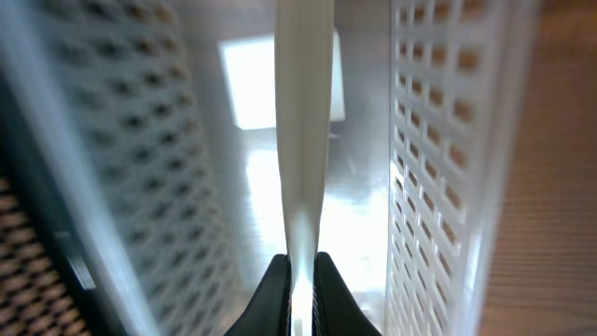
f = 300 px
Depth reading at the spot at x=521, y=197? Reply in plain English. Along the camera's viewing axis, the spot at x=521, y=197 is 0.180 metres out.
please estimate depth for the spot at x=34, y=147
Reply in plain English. The spot at x=34, y=147 sits 0.188 metres from the camera.
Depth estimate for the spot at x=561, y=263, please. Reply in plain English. The depth of the spot at x=561, y=263 is 0.195 metres.
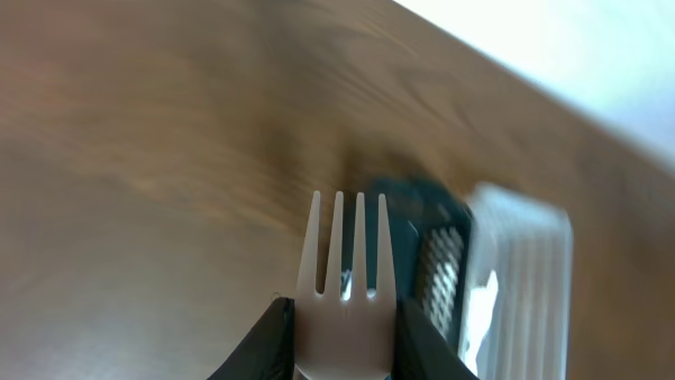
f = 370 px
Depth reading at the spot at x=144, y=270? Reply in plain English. Along the camera's viewing axis, the spot at x=144, y=270 is 0.327 metres out.
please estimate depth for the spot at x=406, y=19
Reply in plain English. The spot at x=406, y=19 sits 0.493 metres from the camera.
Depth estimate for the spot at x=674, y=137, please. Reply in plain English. The depth of the spot at x=674, y=137 is 0.614 metres.
